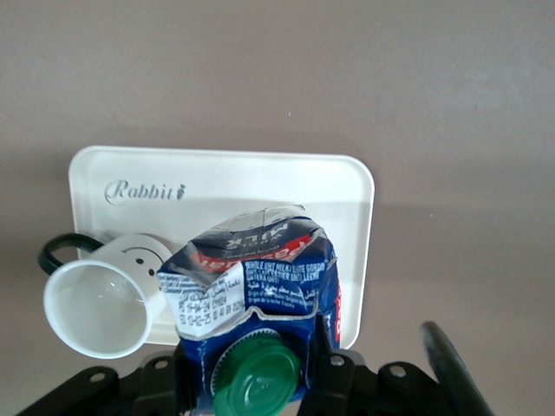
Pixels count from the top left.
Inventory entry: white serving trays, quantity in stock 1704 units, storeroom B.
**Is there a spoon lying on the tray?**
No, there is no spoon on the tray.

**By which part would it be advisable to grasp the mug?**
By its dark handle.

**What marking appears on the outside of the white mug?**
A simple smiling face is drawn on the mug in dark lines.

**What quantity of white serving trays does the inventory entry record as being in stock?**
1704 units

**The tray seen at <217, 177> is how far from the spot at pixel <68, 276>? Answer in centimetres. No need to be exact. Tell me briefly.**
Best guess: 16 centimeters.

